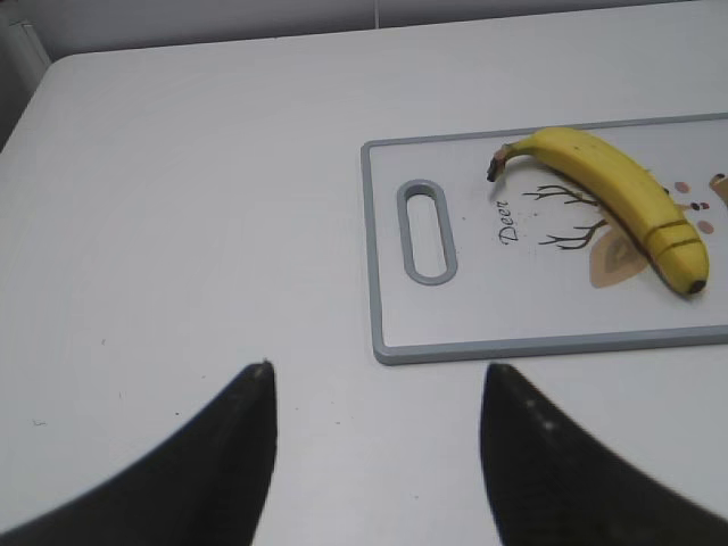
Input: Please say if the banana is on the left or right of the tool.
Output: right
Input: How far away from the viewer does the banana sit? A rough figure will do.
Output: 43cm
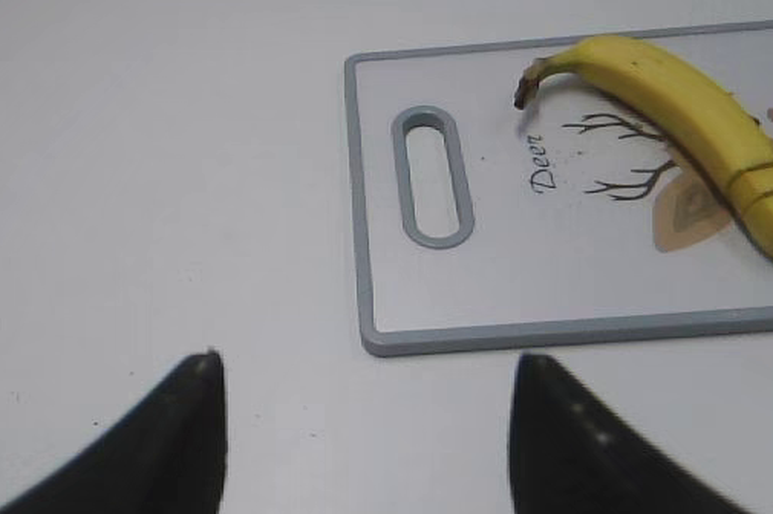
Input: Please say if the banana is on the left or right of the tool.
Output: right
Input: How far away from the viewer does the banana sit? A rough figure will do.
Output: 42cm
